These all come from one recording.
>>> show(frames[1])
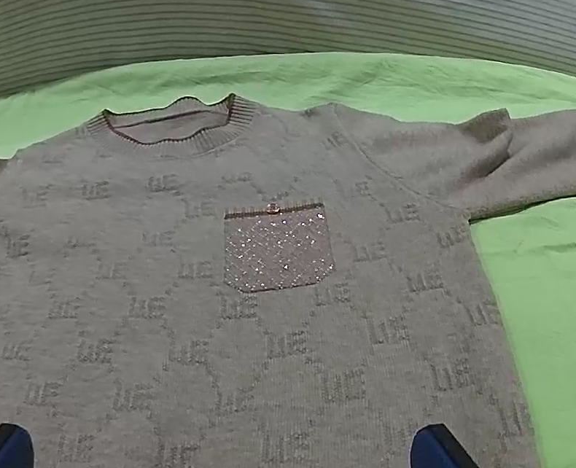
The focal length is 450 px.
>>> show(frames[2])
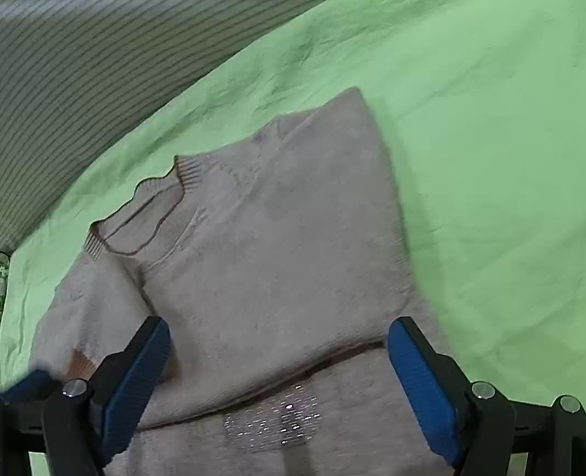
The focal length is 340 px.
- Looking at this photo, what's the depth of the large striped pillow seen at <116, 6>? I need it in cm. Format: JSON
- {"estimate_cm": 24.0}
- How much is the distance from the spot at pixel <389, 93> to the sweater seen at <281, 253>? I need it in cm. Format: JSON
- {"estimate_cm": 14.1}
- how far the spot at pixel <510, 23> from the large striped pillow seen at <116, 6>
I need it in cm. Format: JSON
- {"estimate_cm": 35.6}
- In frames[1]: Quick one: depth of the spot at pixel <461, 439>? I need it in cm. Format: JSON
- {"estimate_cm": 18.2}
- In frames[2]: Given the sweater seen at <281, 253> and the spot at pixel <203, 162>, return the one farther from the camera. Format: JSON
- {"estimate": "spot at pixel <203, 162>"}
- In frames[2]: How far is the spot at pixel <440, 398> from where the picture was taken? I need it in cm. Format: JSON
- {"estimate_cm": 7.1}
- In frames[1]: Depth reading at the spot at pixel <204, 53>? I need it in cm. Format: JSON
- {"estimate_cm": 52.5}
